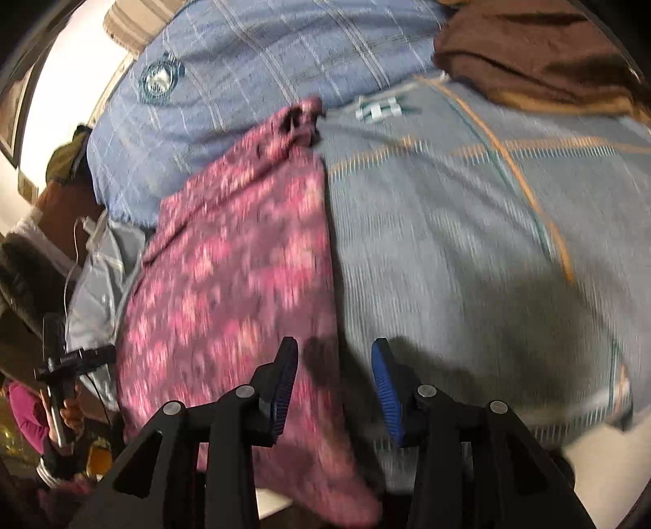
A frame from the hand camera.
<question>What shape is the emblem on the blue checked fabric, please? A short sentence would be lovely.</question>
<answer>The emblem is roughly round.</answer>
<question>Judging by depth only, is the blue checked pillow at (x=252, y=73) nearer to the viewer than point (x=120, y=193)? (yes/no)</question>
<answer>Yes.</answer>
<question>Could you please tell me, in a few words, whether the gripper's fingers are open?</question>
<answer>Yes, they are open.</answer>
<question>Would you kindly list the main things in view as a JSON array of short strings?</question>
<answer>["blue checked fabric with a round emblem", "pink and maroon patterned cloth", "grey-blue fabric with orange stitching", "brown fabric", "black gripper fingers", "person holding a black device"]</answer>
